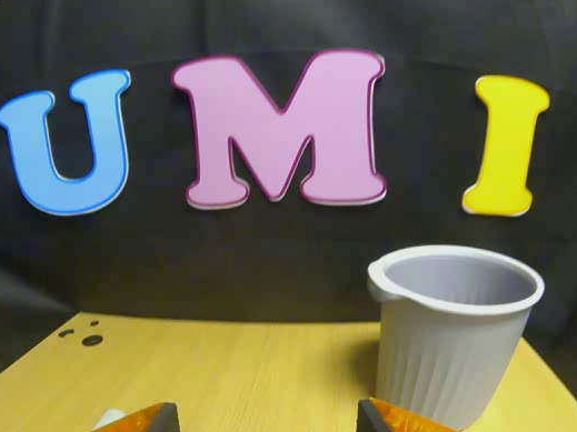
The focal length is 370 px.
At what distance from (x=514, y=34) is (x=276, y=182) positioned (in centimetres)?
41.9

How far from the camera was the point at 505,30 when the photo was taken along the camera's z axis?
1.139 ft

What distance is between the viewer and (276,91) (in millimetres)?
409

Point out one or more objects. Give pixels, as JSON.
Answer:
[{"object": "pale grey ribbed garbage bin", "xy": [451, 333]}, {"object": "desk", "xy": [262, 370]}]

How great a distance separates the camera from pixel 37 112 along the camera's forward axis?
42.0 centimetres

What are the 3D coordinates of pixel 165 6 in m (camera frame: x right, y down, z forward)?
(-0.150, -0.318, 0.365)

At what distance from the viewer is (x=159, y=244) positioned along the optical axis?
0.500m

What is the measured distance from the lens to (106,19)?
0.370m

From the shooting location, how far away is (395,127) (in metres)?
0.418

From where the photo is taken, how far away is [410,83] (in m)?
0.394

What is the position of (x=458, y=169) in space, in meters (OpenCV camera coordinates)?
(0.226, -0.075, 0.431)

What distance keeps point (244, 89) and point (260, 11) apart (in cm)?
11.9

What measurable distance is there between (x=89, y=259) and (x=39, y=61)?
381 millimetres

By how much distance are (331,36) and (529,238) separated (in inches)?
16.73

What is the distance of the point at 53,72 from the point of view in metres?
0.399
